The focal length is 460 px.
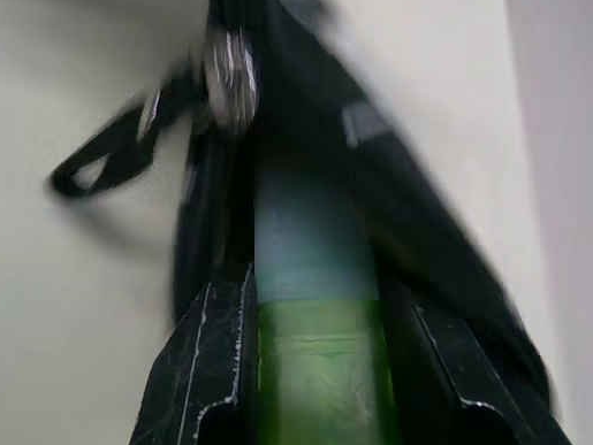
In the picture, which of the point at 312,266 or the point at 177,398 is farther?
the point at 312,266

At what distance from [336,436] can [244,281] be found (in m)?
0.031

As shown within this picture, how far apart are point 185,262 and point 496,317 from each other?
0.057 meters

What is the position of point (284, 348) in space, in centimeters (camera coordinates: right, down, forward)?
(-0.2, 2.2, 7.8)

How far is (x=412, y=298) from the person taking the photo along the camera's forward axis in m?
0.076

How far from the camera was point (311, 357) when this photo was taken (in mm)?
78

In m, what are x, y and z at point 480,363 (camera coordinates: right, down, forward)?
(0.025, 0.020, 0.064)

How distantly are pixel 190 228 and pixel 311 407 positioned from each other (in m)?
0.043

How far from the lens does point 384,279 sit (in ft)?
0.279

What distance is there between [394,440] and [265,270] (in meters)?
0.036

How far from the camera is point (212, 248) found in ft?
0.296

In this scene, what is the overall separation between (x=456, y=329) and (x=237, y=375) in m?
0.034

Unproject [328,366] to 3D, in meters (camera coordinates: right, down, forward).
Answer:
(0.005, 0.024, 0.077)

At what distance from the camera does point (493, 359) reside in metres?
0.065

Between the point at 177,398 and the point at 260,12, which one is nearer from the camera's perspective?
the point at 177,398

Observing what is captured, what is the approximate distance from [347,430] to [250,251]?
1.52 inches

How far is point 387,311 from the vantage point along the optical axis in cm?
8.2

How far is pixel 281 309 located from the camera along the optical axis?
82 mm

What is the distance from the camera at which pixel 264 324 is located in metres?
0.082

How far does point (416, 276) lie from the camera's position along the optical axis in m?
0.077
